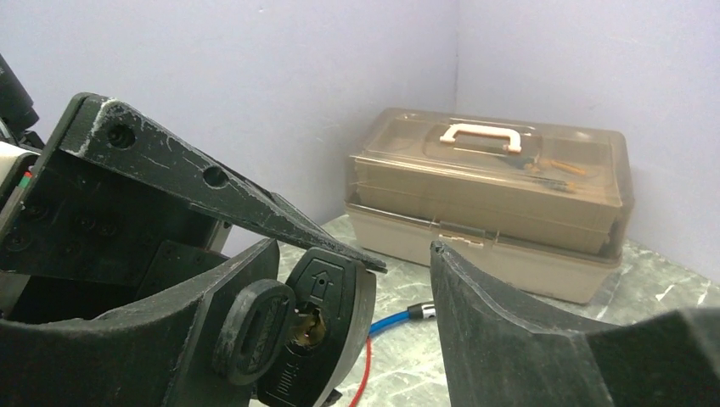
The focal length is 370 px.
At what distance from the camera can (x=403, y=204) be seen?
60.4cm

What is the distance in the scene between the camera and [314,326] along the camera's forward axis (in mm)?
128

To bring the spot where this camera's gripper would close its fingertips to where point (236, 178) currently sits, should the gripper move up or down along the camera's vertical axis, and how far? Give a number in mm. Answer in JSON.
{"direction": "up", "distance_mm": 28}

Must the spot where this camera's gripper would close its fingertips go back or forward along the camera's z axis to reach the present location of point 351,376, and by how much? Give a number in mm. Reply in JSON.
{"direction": "forward", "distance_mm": 370}

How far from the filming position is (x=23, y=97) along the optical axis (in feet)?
0.538

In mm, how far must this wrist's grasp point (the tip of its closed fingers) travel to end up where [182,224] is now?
77

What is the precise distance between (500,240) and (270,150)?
419mm

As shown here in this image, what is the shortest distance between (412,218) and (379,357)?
21.6 cm

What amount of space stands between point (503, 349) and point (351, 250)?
9.3 cm

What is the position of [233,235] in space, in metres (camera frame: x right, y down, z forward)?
(-0.254, 0.064, 0.705)

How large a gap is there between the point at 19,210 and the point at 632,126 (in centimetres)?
73.1

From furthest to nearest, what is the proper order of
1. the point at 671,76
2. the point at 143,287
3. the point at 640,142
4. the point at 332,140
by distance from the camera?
1. the point at 332,140
2. the point at 640,142
3. the point at 671,76
4. the point at 143,287

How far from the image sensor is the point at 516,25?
0.684 meters

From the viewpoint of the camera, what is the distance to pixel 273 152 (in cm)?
66.9

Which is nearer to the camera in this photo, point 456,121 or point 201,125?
point 201,125

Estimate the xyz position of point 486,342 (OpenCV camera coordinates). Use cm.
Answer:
(2.6, 3.0, 7.9)

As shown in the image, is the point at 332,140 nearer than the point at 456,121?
No

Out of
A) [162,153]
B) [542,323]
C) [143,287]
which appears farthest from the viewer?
[143,287]

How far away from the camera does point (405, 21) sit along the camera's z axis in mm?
705

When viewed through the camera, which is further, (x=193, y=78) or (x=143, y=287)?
(x=193, y=78)

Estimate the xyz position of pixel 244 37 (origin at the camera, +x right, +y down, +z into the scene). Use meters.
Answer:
(-0.185, -0.247, 0.552)

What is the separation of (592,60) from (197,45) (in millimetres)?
617

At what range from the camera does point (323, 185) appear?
0.772 m

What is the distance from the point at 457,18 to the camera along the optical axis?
2.551ft

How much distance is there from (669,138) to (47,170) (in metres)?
0.720

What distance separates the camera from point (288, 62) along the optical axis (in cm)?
60.9

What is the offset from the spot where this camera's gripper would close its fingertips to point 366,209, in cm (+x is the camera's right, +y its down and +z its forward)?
(0.5, -0.5, 47.8)
